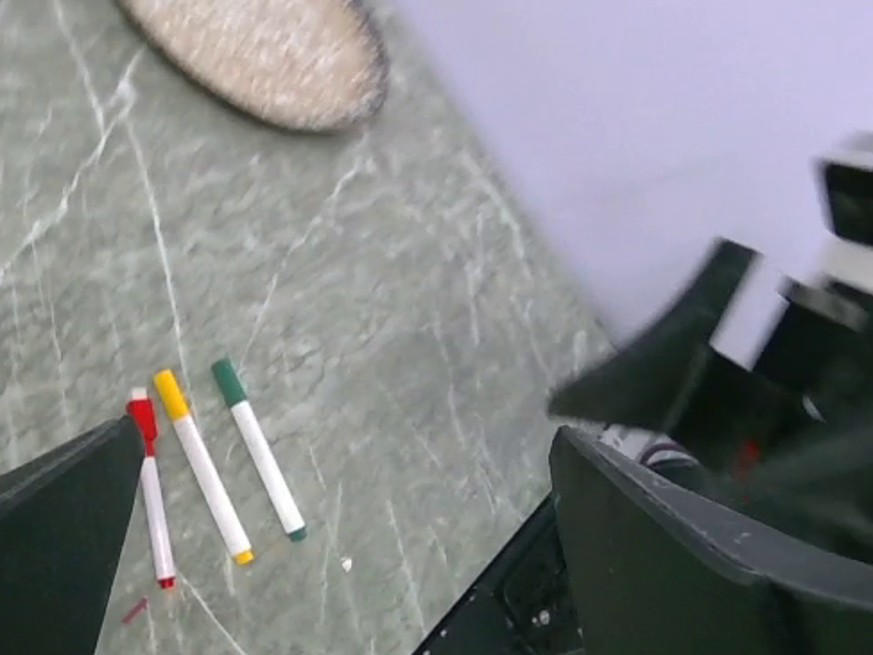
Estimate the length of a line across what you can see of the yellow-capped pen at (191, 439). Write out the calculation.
True span ≈ 12.2 cm
Opposite edges: (161, 371), (246, 561)
Span in the image = √((246 - 161)² + (561 - 371)²) = 208 px
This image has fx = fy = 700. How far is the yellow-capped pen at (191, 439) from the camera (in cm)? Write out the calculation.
Depth = focal length × true span / span in the image = 700 × 12.2 / 208 = 41.1 cm
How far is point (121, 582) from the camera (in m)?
0.37
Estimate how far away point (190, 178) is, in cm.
49.9
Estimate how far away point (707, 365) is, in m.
0.34
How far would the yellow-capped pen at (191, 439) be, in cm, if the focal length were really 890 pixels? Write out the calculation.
Depth = focal length × true span / span in the image = 890 × 12.2 / 208 = 52.2 cm
